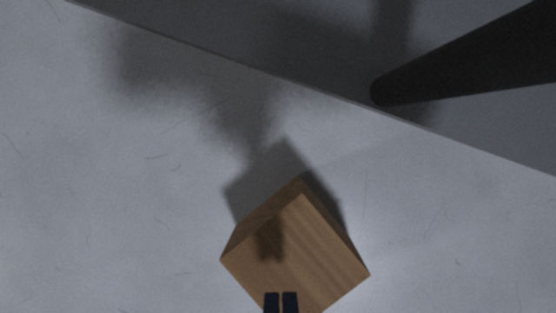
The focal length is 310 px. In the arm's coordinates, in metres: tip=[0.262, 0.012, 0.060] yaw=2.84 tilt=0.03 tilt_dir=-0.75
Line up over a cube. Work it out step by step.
Cube: pixel (294, 251)
Where the gripper would land: (281, 273)
Offset right in the picture ≈ 0.005 m
Offset up in the picture ≈ 0.010 m
Picture right, in the arm's axes = (cos(yaw), sin(yaw)) = (cos(2.84), sin(2.84)) = (-0.955, 0.297)
Picture up, in the arm's axes = (-sin(yaw), cos(yaw)) = (-0.297, -0.955)
Move = offset right × picture right + offset up × picture up = 0.005 × (-0.955, 0.297) + 0.010 × (-0.297, -0.955) = (-0.008, -0.008) m
Target = tip + move = (0.262, 0.012) + (-0.008, -0.008) = (0.254, 0.004) m
Length of the move = √((-0.008)² + (-0.008)²) = 0.011 m
Lined up before moving (within 0.02 m)? 0.011 < 0.02, so yes
